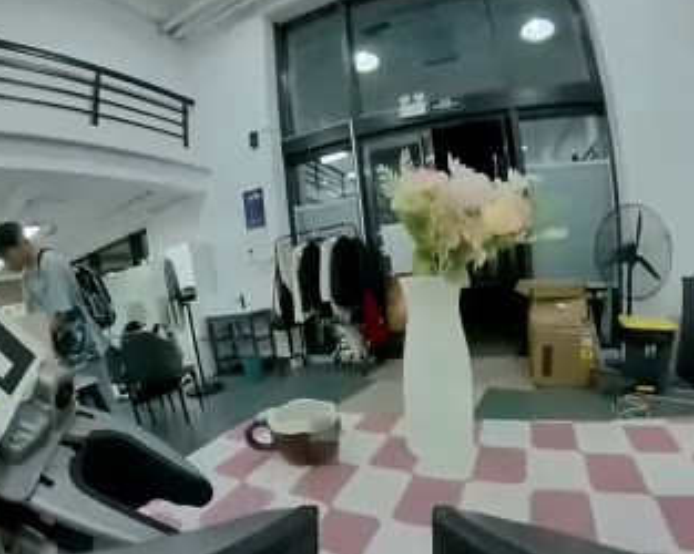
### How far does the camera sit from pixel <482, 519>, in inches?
Approx. 2.7 in

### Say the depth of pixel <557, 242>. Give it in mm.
Approx. 2819 mm

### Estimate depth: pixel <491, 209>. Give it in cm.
Approx. 31.1 cm

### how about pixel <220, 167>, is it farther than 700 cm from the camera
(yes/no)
No

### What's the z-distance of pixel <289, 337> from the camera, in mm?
Approx. 3705 mm

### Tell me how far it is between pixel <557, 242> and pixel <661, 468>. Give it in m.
Approx. 3.072 m

